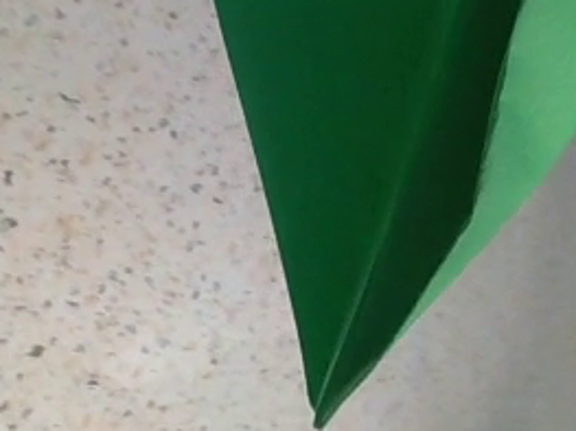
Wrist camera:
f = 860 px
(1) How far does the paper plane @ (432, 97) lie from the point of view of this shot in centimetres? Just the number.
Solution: 11.7
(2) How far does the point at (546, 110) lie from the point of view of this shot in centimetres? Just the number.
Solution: 11.2
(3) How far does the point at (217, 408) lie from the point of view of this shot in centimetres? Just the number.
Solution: 29.7
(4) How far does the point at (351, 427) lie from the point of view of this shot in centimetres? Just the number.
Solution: 38.0
